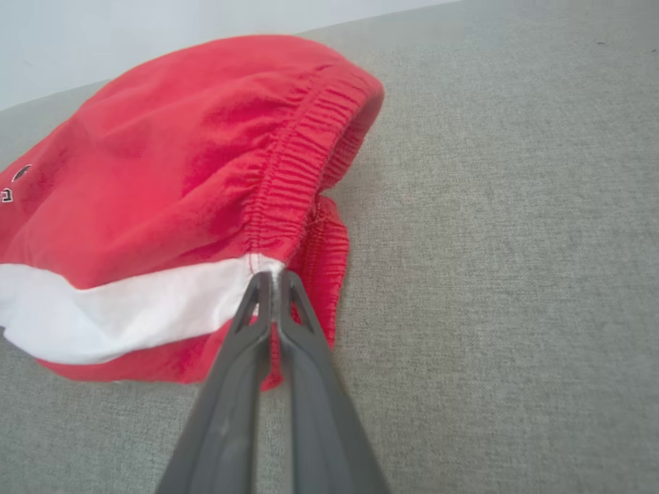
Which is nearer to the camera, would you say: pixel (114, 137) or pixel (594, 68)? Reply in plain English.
Pixel (114, 137) and pixel (594, 68) differ in depth, and the closer of them is pixel (114, 137).
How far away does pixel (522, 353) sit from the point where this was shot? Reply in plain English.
Pixel (522, 353) is at a depth of 4.9 inches.
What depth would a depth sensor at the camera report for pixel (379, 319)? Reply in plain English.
Along the camera's viewing axis, pixel (379, 319) is 5.4 inches out.
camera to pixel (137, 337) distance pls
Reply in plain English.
The range from the camera to pixel (137, 337) is 4.5 inches.
